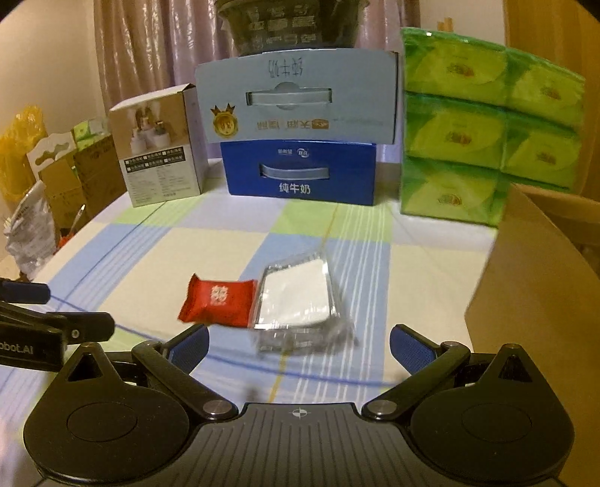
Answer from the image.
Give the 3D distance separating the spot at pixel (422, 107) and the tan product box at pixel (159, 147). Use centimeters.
Roughly 37.5 cm
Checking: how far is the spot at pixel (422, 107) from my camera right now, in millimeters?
Roughly 267 mm
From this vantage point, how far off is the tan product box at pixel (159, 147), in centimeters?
Roughly 37.5 cm
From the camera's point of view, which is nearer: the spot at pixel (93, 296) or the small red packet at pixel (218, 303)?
The small red packet at pixel (218, 303)
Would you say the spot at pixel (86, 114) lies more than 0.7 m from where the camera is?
Yes
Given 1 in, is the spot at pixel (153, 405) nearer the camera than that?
No
